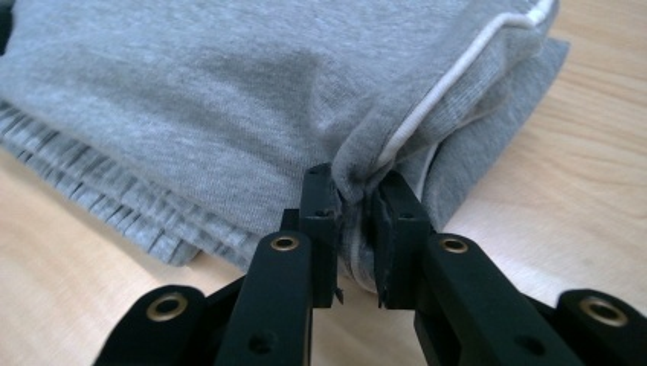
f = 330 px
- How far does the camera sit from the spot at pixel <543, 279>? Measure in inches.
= 4.4
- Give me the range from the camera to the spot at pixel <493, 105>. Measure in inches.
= 3.9
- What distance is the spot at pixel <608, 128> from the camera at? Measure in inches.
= 5.4
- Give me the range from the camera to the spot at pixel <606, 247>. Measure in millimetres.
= 115
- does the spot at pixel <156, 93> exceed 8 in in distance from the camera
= nope
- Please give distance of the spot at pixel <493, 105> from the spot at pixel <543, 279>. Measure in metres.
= 0.062
